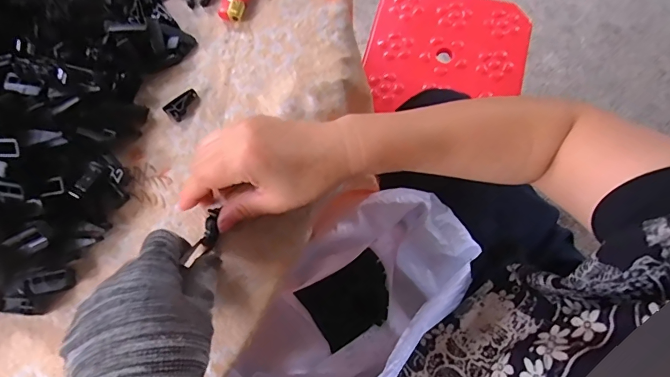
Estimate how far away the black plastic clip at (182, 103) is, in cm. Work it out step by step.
Edges: (169, 116), (195, 91)
True size ≈ 3.0 cm
Apparent size = √((195 − 169)² + (116 − 91)²) = 36 px
Focal length ≈ 410 px
Depth = focal length × true size ÷ apparent size = 410 × 3.0 ÷ 36 = 34.2 cm
